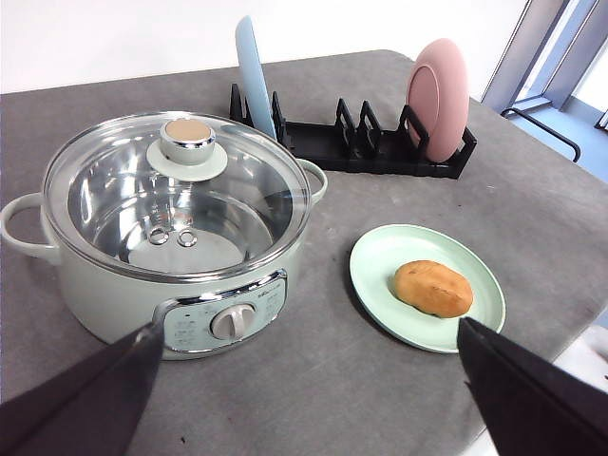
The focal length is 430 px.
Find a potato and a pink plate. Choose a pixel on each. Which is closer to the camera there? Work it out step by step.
Potato: at (427, 285), depth ≈ 51.1 cm
Pink plate: at (438, 92), depth ≈ 66.4 cm
Comparison: 51.1 < 66.4
Answer: potato
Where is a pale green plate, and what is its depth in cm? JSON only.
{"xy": [385, 247], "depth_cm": 60.6}
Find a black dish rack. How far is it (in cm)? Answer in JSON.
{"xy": [340, 146], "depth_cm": 76.9}
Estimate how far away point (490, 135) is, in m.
0.95
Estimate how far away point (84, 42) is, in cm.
73.0
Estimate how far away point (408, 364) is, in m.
0.48
